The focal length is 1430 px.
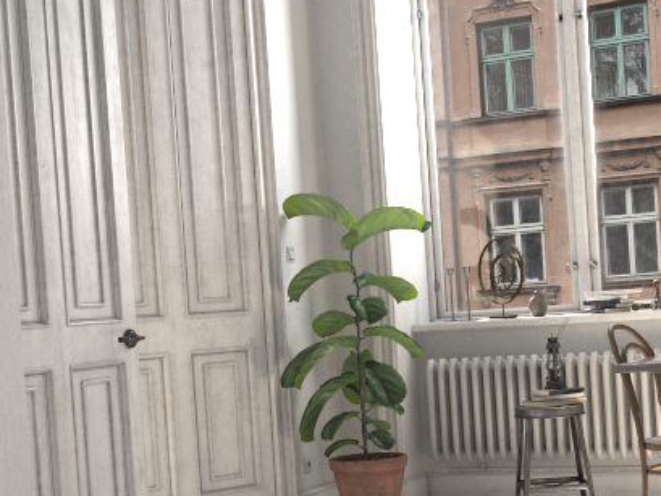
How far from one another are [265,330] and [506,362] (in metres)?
1.26

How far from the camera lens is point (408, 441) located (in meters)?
7.53

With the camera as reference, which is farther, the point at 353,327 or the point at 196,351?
the point at 353,327

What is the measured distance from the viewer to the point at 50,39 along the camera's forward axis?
5.76m

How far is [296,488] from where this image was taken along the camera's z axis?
706cm

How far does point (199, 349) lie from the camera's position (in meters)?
6.77

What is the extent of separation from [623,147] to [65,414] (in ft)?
11.1

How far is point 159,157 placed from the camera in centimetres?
671

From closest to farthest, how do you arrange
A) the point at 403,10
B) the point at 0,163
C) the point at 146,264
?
the point at 0,163, the point at 146,264, the point at 403,10

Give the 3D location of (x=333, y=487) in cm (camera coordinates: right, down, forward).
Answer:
(2, 126, 746)

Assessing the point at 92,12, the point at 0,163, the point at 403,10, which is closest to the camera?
the point at 0,163

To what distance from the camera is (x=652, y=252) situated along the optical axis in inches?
292

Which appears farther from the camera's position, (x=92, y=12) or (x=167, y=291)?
(x=167, y=291)

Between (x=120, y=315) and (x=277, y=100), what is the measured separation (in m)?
1.78

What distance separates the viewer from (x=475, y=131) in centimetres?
785

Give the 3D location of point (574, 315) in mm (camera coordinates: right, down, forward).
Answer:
(1241, 347, 7278)

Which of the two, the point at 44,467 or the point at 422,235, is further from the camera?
the point at 422,235

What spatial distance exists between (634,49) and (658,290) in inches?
49.9

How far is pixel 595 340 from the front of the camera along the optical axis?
7.29 metres

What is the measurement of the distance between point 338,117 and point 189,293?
4.73 ft

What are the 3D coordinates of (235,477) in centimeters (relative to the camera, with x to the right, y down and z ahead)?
(-46, 111, 686)

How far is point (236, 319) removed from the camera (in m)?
6.93

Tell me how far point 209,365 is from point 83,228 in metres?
1.24
